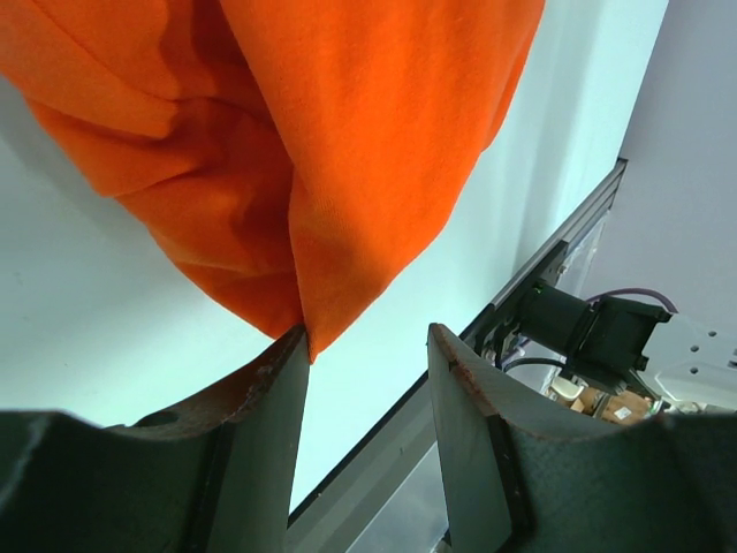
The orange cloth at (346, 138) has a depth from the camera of 4.2 inches.
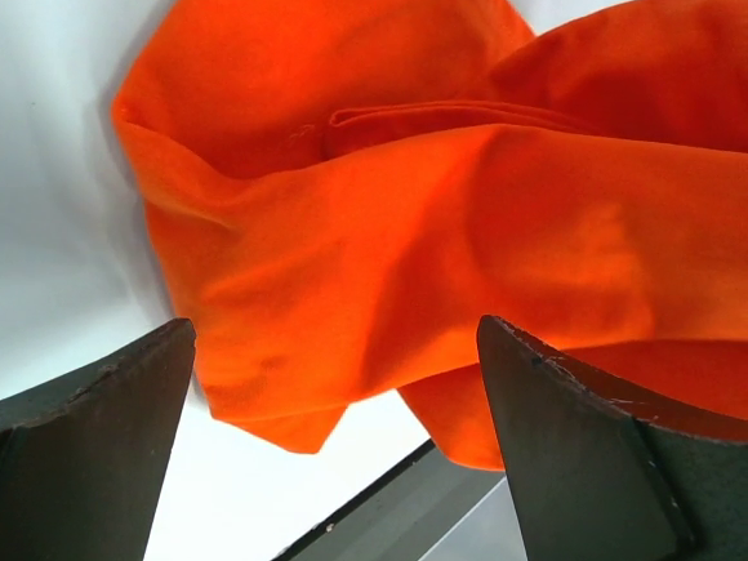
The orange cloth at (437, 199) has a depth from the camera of 6.5 inches.
